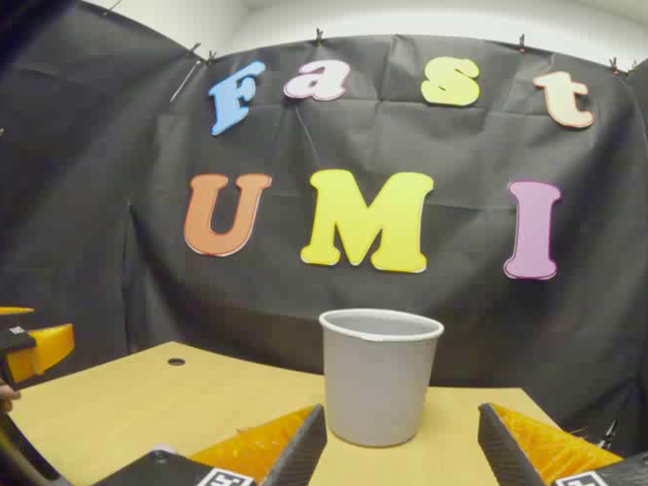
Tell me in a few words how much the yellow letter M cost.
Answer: Can't tell from the photo.
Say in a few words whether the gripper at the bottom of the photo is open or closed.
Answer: It is open.
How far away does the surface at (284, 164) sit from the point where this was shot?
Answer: around 0.933 meters
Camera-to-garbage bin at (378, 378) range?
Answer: around 0.421 meters
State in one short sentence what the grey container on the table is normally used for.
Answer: It is normally used for holding trash.
